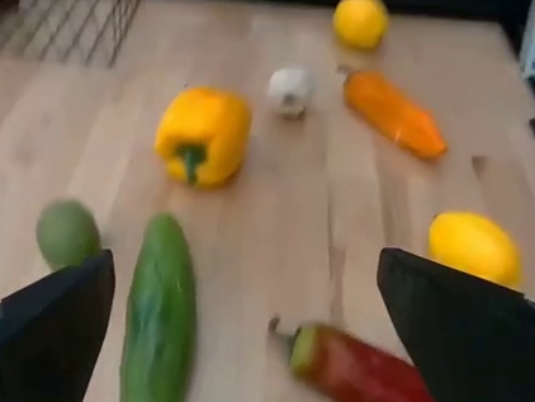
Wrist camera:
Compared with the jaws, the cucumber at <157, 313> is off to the left.
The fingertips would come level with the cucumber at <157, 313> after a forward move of 5.0 inches.
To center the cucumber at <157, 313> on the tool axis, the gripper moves 1.7 inches left and 4.0 inches down.
